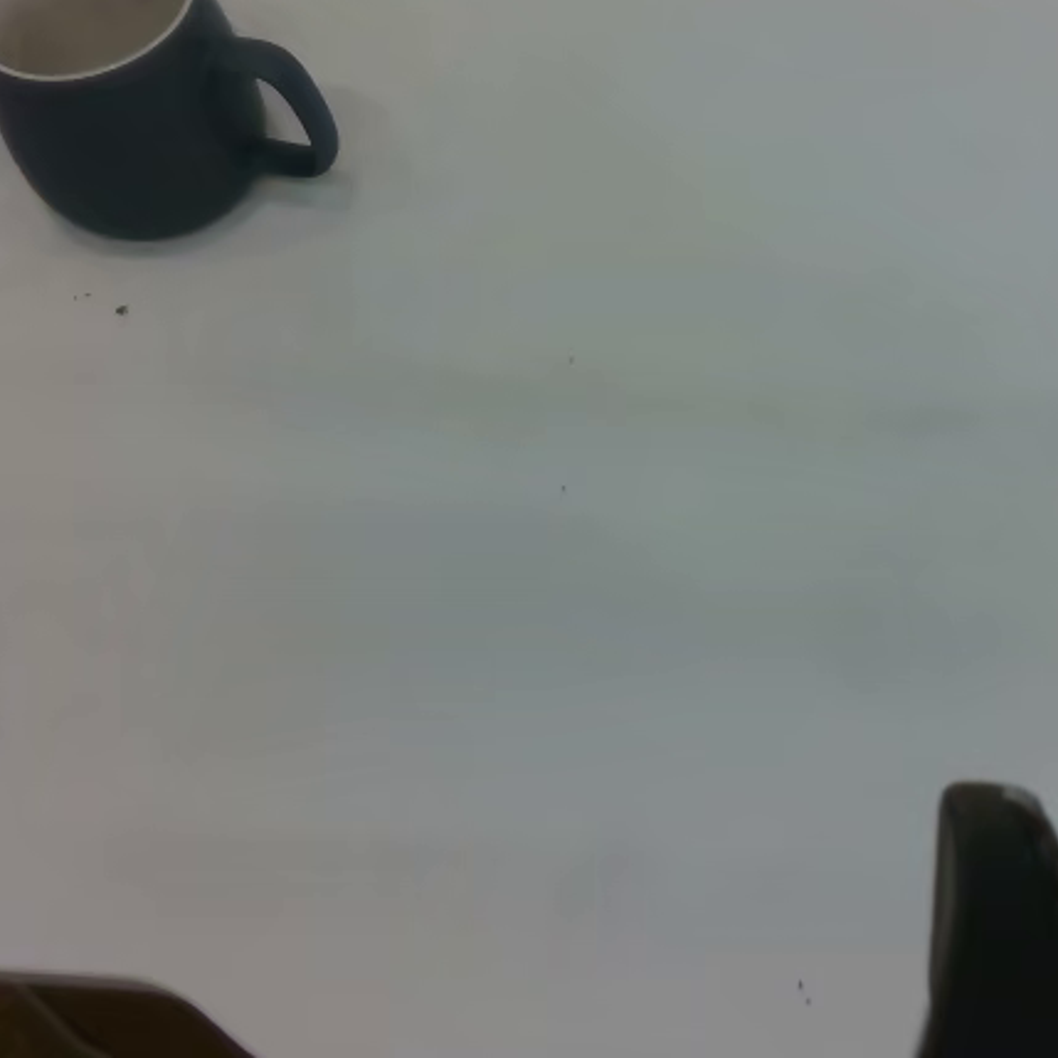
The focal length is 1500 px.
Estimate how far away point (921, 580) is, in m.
0.510
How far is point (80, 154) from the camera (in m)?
0.542
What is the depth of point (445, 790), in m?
0.478
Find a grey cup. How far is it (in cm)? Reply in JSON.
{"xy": [102, 97], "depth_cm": 52.1}
